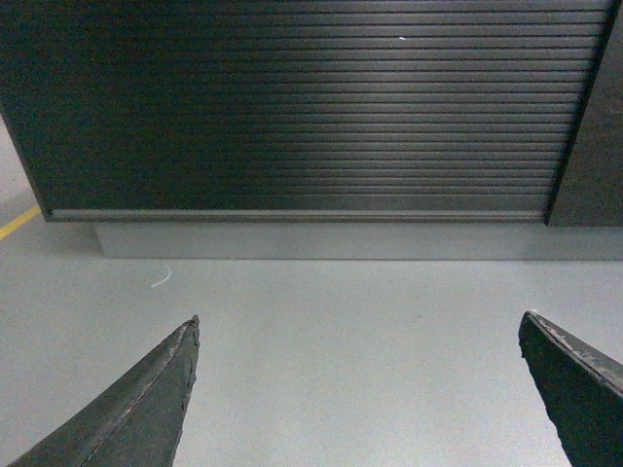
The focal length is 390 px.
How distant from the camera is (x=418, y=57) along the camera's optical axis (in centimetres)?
82.3

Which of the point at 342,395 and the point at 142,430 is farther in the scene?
the point at 342,395

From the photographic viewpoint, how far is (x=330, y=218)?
41.14 inches

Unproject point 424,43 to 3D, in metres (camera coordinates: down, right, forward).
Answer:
(-0.411, 0.218, 0.808)

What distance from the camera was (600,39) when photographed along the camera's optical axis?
768mm

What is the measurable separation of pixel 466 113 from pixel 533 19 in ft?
0.68

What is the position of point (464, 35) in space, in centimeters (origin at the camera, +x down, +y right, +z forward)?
(-42.1, 29.6, 79.5)

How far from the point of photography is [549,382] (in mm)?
86

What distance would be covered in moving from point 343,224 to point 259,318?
13.43 inches

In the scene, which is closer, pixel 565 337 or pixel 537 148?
pixel 565 337

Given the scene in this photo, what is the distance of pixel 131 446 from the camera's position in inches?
2.80

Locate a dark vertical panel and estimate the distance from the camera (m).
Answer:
[594,125], 0.857 m

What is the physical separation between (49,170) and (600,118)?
1291 mm

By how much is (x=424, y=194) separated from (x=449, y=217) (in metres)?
0.09

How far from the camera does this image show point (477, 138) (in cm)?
90.2

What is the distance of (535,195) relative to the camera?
0.96 metres

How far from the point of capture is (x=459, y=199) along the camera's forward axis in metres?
0.97
